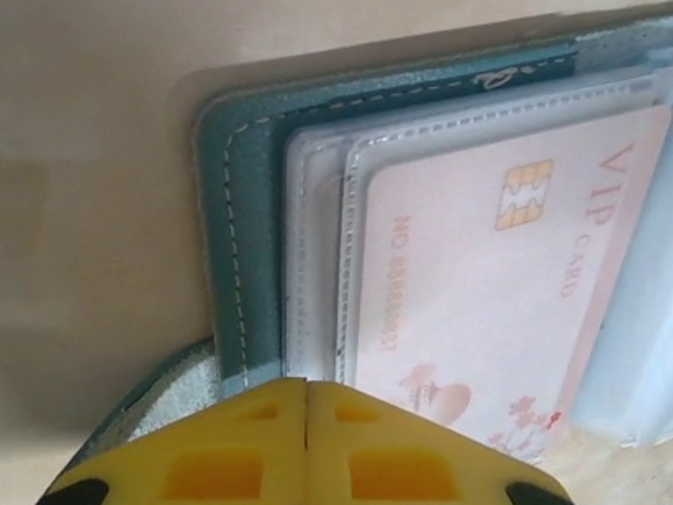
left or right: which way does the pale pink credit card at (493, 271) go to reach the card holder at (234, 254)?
left

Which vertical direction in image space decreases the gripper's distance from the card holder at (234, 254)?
up

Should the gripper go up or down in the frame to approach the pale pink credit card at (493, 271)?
up

